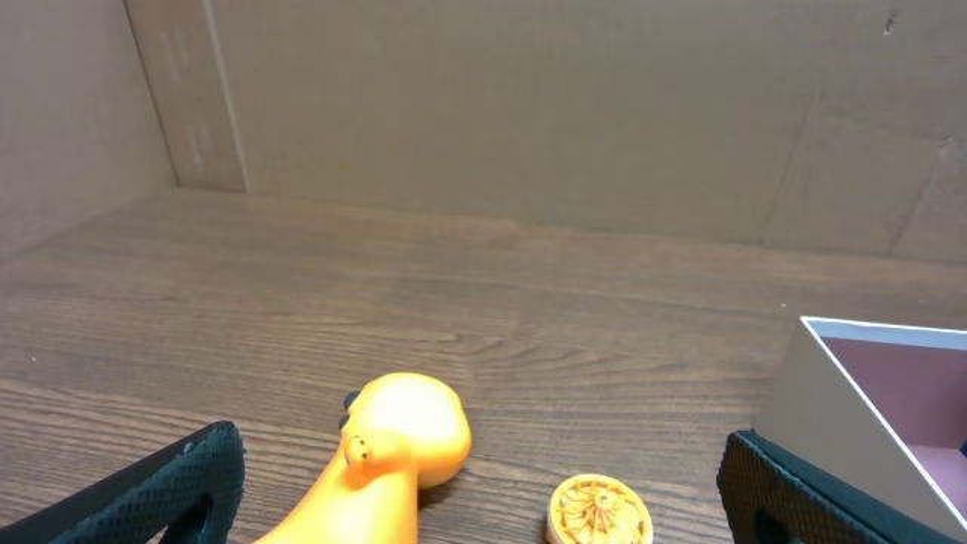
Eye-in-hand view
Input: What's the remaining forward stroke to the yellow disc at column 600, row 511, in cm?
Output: Approximately 9.8 cm
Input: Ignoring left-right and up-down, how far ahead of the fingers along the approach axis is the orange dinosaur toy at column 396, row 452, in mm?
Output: Approximately 92 mm
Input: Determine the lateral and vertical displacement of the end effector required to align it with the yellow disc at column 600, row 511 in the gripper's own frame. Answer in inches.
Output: 2.3 in to the right / 5.6 in down
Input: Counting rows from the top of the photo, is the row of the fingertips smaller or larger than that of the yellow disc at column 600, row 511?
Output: Smaller
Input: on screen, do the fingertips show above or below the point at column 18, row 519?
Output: Above
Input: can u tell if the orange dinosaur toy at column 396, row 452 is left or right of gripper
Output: Left
